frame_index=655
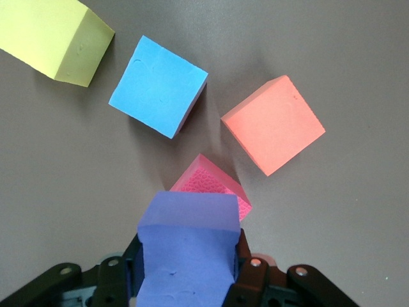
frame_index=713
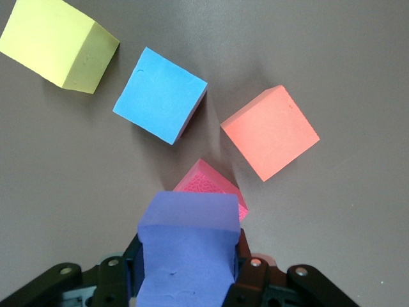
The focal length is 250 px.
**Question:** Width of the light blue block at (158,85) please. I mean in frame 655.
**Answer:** 6.0 centimeters

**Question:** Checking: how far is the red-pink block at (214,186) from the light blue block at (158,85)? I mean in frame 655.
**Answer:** 9.5 centimeters

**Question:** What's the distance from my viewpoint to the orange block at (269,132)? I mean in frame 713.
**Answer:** 21.3 centimeters

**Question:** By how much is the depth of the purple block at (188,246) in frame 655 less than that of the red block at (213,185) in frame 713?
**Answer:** 8.5 centimeters

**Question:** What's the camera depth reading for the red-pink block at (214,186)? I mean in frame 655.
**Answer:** 21.1 centimeters

